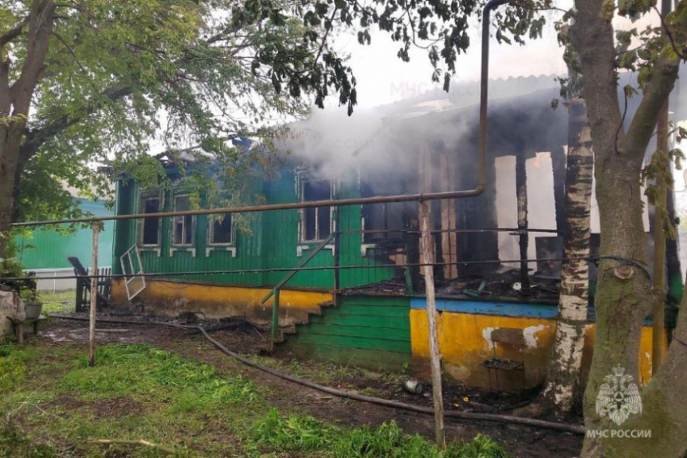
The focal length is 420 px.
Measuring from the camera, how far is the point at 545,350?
5.76 meters

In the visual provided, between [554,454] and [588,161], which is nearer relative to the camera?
[554,454]

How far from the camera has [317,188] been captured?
10.9m

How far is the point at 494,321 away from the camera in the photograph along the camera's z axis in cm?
620

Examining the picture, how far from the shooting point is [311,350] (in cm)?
798

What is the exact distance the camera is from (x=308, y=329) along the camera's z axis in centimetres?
809

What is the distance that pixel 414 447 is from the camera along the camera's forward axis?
3.88 m

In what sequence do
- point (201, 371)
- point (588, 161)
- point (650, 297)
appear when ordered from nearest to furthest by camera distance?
point (650, 297)
point (588, 161)
point (201, 371)

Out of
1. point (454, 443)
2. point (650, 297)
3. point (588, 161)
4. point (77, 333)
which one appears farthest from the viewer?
point (77, 333)

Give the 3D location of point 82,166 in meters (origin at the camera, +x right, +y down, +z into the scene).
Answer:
(-8.24, -1.96, 13.23)

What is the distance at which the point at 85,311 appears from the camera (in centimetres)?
1357

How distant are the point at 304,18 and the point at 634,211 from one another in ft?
11.4

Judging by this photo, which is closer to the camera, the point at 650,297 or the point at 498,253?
the point at 650,297

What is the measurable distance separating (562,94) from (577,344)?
9.91 ft

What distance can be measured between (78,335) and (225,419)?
7.07 meters

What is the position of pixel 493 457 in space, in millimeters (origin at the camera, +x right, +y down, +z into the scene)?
(1341, 2046, 3756)

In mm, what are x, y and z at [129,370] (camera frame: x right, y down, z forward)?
(-3395, 2247, 6668)

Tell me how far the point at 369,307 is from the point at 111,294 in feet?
36.9

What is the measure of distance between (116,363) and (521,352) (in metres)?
6.46

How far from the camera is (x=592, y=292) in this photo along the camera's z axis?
19.6 feet

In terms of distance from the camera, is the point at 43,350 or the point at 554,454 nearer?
the point at 554,454

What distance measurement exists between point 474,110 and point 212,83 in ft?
21.0

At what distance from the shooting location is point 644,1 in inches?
86.0
